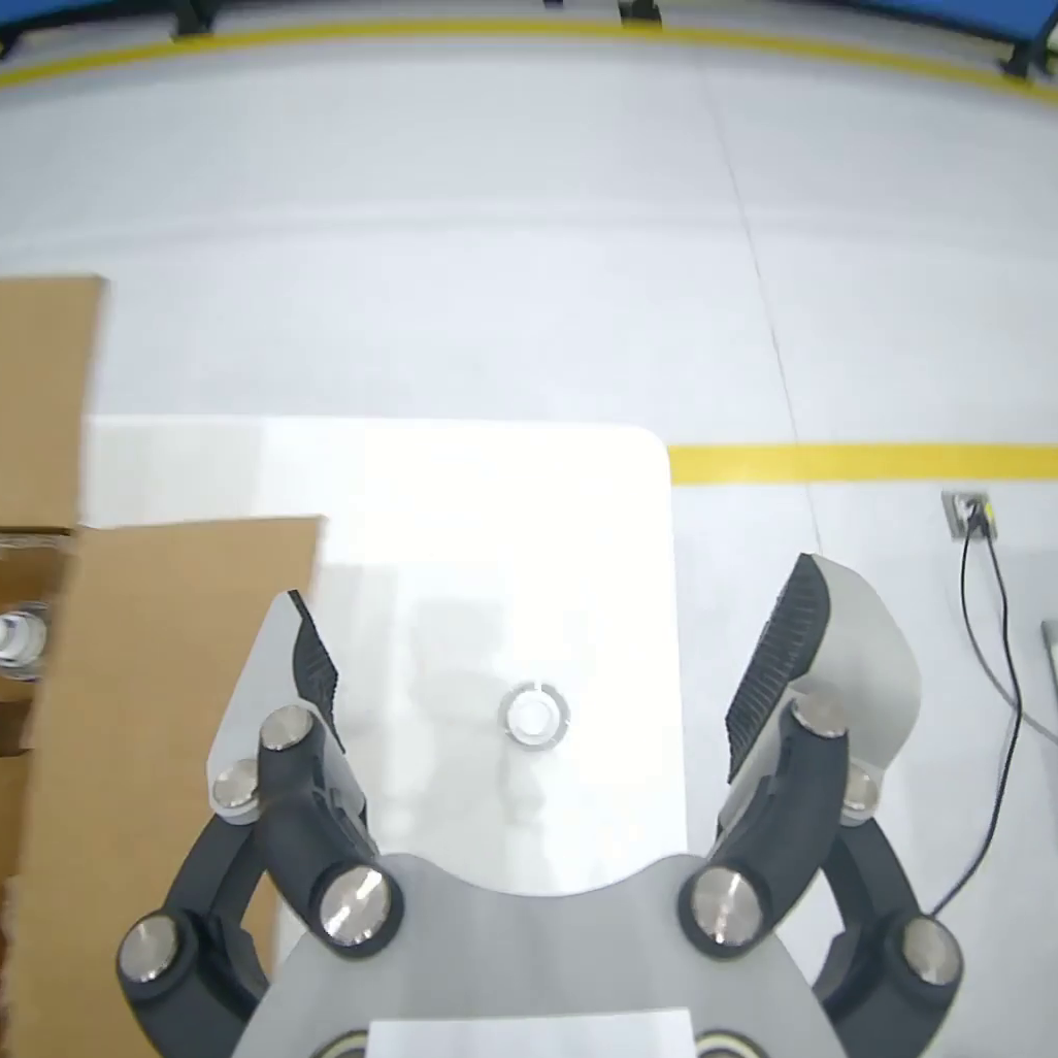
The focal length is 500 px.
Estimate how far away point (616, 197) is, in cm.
135.2
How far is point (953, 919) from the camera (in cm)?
81.3
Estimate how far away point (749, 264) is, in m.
1.286
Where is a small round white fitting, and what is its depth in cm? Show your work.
Position in the image: (534, 714)
Edges: (498, 716), (569, 716)
Apparent size = 569 - 498 = 71 px
Physical size: about 4.9 cm
Depth = focal length * physical size / apparent size = 500 * 4.9 / 71 = 34.5 cm
